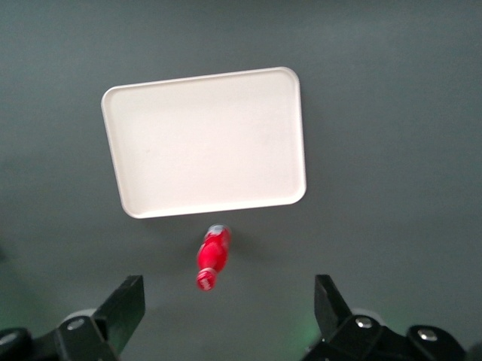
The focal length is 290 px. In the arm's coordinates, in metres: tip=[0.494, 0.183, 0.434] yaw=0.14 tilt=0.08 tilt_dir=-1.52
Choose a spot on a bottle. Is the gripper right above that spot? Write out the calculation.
Bottle: at (215, 248)
Spot straight below the gripper: (242, 160)
Offset right in the image ≈ -0.051 m
Offset up in the image ≈ -0.146 m
Image right, in the arm's axes = (cos(yaw), sin(yaw)) = (cos(0.14), sin(0.14)) = (0.990, 0.140)
Image up, in the arm's axes = (-sin(yaw), cos(yaw)) = (-0.140, 0.990)
Move = offset right * image right + offset up * image up = -0.051 * (0.990, 0.140) + (-0.146) * (-0.140, 0.990) = (-0.030, -0.152) m
Goal = tip + move = (0.494, 0.183) + (-0.030, -0.152) = (0.464, 0.031) m
Distance to move = sqrt((-0.030)^2 + (-0.152)^2) = 0.155 m
Lined up (within 0.02 m)? 0.155 >= 0.02, so no
